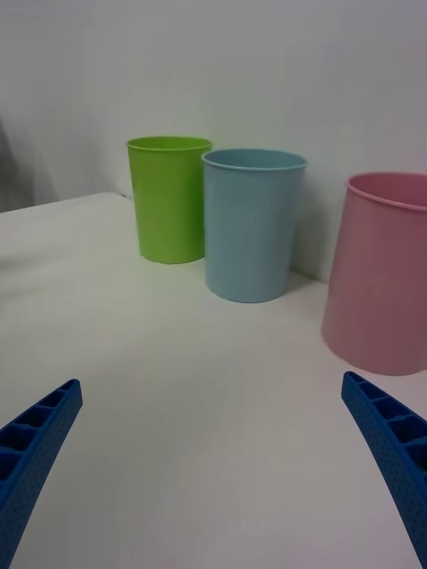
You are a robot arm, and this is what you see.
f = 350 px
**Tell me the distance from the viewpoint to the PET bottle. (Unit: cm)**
I can't see the PET bottle here.

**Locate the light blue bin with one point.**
[252, 226]

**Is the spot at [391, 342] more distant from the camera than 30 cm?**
Yes

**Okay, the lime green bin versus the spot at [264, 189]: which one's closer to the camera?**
The spot at [264, 189]

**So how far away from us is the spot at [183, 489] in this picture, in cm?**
31.7 cm

